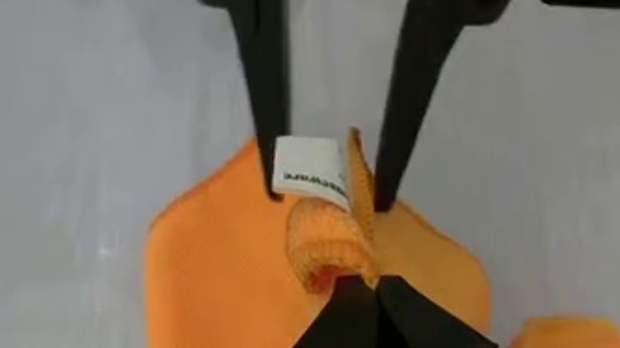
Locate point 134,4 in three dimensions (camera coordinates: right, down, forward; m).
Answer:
(-0.110, -0.106, 0.388)

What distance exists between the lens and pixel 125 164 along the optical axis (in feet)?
1.068

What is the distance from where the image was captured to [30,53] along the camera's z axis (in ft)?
1.234

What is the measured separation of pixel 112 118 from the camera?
13.48 inches

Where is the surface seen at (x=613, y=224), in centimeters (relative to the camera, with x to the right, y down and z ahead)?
(14.2, 2.4, 27.8)

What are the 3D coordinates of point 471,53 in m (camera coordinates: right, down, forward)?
(0.091, -0.067, 0.340)

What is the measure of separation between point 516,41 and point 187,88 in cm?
18.8

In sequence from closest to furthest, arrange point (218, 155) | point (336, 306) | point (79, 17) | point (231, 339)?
point (336, 306) → point (231, 339) → point (218, 155) → point (79, 17)

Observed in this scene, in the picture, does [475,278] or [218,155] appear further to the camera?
[218,155]

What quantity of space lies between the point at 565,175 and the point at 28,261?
27.0cm

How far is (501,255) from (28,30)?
314 millimetres

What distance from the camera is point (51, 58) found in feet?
1.219

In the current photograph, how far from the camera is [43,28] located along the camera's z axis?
0.386m

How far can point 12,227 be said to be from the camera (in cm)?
31.2

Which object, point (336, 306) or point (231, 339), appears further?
point (231, 339)

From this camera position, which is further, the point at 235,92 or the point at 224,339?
the point at 235,92

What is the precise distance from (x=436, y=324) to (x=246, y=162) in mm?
234

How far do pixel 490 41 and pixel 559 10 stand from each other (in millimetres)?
47

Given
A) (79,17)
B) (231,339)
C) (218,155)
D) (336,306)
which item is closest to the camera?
(336,306)

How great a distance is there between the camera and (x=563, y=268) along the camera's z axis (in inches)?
10.63

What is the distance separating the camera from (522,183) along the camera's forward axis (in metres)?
0.294

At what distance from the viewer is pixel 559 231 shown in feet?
0.917

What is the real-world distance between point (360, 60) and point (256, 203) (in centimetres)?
10.9
